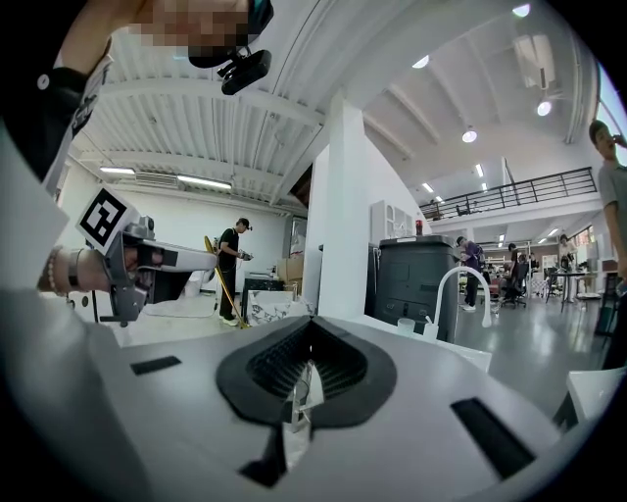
<question>closer one? the surface at (342, 286) / the cup at (407, 324)</question>
<answer>The cup at (407, 324).</answer>
<question>Seen from the camera, which is farther off, the surface at (297, 239) or the surface at (345, 271)?</question>
<answer>The surface at (297, 239).</answer>
<question>What is the depth value of the surface at (351, 126)?</question>
<answer>Approx. 1.01 m.</answer>
<question>How far are the surface at (412, 185) and the cup at (407, 324) from each other?</question>
<answer>Approx. 5.89 m.</answer>
<question>What is the depth value of the surface at (412, 185)?</question>
<answer>Approx. 4.69 m.</answer>
<question>how far away is the surface at (372, 151) from the camera in this shot</question>
<answer>Approx. 2.57 m.</answer>
